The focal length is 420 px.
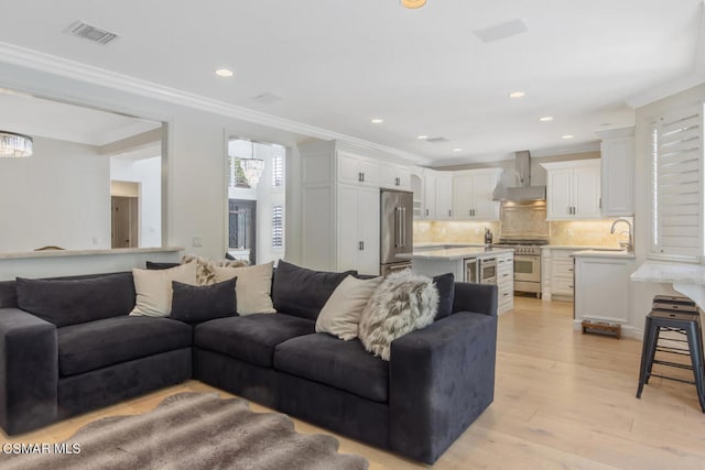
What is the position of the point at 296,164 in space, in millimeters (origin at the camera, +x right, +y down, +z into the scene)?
(-771, -977, 5797)

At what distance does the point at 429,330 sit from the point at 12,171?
6.44m

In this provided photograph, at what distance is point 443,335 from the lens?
2.25 metres

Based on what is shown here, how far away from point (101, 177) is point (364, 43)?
18.4 ft

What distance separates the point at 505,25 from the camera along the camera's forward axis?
286cm

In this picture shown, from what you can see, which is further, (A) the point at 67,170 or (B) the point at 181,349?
(A) the point at 67,170

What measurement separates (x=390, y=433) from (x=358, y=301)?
34.0 inches

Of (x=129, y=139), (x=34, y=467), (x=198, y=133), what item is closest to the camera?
(x=34, y=467)

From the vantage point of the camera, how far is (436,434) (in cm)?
209

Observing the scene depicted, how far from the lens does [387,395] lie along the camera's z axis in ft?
7.16

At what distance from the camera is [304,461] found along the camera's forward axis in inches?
82.7

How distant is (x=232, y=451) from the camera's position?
7.18 ft

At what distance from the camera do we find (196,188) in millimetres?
4578

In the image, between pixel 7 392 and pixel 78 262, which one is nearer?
pixel 7 392

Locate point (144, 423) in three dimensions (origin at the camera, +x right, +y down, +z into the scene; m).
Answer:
(-1.25, 1.13, 2.51)

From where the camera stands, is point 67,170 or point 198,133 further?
point 67,170

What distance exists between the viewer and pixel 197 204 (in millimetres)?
4598

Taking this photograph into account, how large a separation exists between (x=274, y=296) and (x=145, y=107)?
230 centimetres

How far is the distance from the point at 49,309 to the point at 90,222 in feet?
14.2

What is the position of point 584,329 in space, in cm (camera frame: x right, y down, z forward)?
(268, 110, 484)

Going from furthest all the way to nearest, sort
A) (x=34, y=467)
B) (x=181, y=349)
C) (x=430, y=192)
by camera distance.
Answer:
1. (x=430, y=192)
2. (x=181, y=349)
3. (x=34, y=467)

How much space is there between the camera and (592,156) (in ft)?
23.4

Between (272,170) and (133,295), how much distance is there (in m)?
6.64
